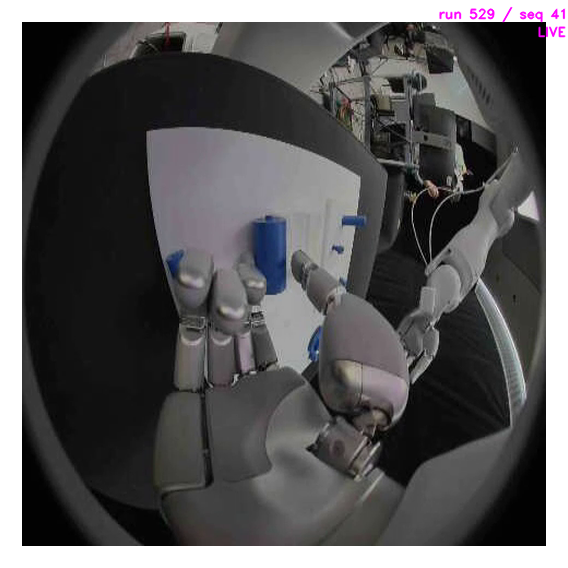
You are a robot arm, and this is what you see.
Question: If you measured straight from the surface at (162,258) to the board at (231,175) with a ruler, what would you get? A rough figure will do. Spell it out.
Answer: eight centimetres

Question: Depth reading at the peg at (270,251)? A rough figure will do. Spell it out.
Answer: thirteen centimetres

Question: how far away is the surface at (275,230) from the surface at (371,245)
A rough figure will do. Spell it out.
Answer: fifty-seven centimetres

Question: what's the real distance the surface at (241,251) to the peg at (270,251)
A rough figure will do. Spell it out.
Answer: three centimetres

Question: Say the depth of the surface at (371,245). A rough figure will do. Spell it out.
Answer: fifty-four centimetres

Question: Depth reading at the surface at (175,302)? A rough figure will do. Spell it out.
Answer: eleven centimetres

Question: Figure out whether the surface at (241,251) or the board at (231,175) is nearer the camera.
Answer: the board at (231,175)

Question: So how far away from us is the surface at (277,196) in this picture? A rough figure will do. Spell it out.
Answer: fifteen centimetres

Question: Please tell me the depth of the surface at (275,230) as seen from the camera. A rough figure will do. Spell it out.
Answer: thirteen centimetres

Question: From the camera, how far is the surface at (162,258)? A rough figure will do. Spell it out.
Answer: nine centimetres

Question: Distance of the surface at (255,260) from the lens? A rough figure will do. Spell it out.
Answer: fourteen centimetres

